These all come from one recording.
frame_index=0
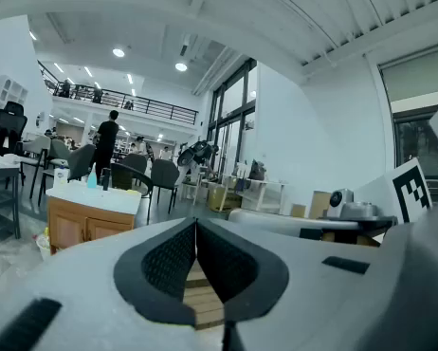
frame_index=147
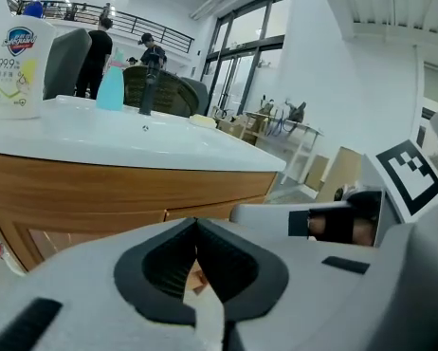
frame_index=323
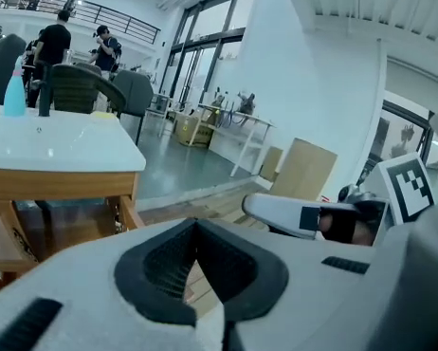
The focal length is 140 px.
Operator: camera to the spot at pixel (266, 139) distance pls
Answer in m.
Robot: 1.86
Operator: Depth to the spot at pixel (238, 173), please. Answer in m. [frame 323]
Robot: 1.97
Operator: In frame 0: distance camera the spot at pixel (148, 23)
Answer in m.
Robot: 2.91
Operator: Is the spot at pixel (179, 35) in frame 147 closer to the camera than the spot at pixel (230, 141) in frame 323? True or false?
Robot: false
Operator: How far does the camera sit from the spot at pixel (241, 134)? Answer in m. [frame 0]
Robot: 4.05
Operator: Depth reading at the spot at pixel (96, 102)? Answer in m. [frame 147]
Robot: 0.28
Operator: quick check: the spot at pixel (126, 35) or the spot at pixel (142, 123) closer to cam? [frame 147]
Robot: spot at pixel (142, 123)
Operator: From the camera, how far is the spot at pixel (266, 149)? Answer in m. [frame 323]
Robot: 2.14
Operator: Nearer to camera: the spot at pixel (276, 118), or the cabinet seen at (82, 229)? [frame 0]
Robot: cabinet seen at (82, 229)
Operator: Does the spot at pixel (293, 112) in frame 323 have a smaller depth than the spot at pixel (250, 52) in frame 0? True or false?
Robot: false
